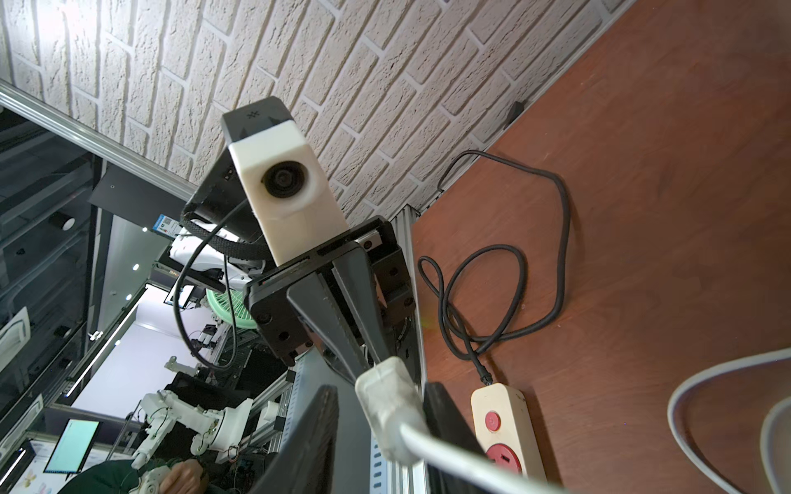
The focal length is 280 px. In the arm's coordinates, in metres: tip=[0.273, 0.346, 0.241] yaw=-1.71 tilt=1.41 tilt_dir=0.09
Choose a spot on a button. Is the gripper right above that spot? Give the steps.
Button: pixel (492, 419)
Going straight down, the gripper lands at: (661, 486)
Offset right in the image ≈ -0.096 m
Offset up in the image ≈ 0.054 m
Image right, in the arm's axes = (cos(yaw), sin(yaw)) = (cos(-1.71), sin(-1.71)) = (-0.139, -0.990)
Image up, in the arm's axes = (-sin(yaw), cos(yaw)) = (0.990, -0.139)
Move = offset right * image right + offset up * image up = -0.096 * (-0.139, -0.990) + 0.054 * (0.990, -0.139) = (0.067, 0.088) m
Goal = tip + move = (0.273, 0.346) + (0.067, 0.088) = (0.340, 0.434) m
Length of the move = sqrt(0.067^2 + 0.088^2) = 0.111 m
Lined up (within 0.02 m)? 0.111 >= 0.02, so no
